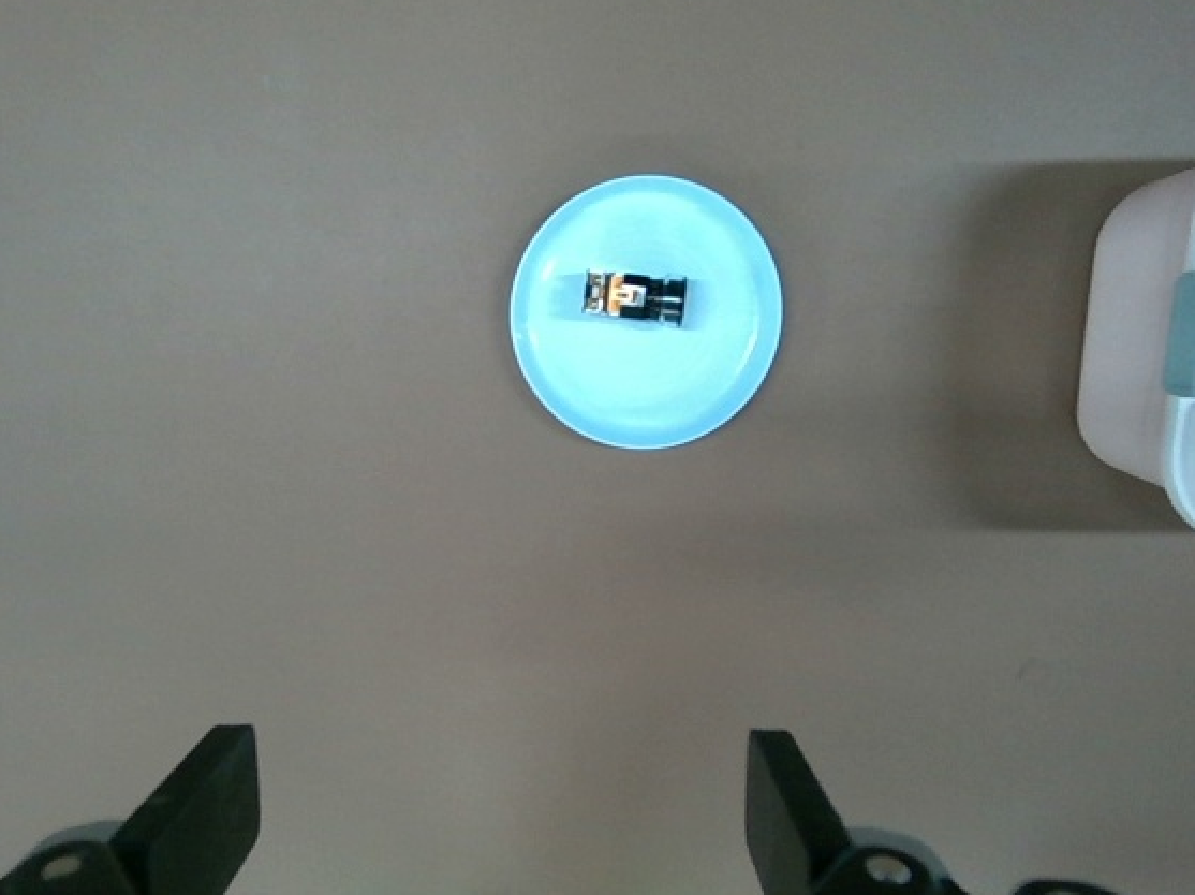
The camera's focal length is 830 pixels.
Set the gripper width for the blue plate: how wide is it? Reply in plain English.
About 18.6 centimetres.
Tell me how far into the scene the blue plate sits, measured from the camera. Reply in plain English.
59.3 centimetres or so.
